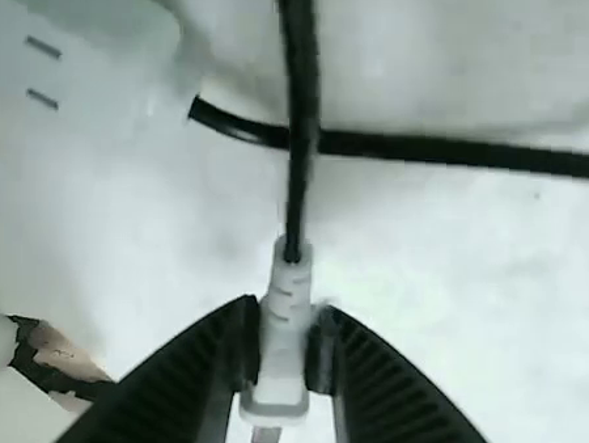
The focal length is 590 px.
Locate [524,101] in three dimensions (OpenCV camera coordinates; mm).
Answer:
(41, -22, 108)

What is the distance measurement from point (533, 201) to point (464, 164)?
0.016 metres

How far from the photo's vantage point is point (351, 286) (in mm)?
152

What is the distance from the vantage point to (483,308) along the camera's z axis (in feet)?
0.468

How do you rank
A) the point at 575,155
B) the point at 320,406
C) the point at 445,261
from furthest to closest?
the point at 320,406 → the point at 445,261 → the point at 575,155

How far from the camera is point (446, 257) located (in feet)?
0.448

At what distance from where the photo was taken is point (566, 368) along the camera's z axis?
14.6 centimetres

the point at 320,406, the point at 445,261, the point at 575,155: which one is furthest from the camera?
the point at 320,406

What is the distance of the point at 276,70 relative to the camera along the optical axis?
0.396ft

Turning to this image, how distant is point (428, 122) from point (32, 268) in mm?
139

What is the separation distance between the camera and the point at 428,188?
126 millimetres

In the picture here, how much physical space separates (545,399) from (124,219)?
122mm

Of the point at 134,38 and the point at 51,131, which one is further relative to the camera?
the point at 51,131

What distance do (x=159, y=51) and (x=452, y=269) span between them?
80 millimetres

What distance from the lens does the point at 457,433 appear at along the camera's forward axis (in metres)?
0.092

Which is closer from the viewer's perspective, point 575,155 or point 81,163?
point 575,155

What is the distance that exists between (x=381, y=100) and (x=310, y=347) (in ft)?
0.174

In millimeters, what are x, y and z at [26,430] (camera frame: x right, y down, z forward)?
(-97, 75, 214)

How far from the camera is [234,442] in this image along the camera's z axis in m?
0.220

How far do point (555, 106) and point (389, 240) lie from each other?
0.047m

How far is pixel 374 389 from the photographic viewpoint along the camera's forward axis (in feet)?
0.345

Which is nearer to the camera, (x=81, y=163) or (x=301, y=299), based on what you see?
(x=301, y=299)

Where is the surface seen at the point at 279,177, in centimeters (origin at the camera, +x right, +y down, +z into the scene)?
(-0.3, -1.0, 13.7)
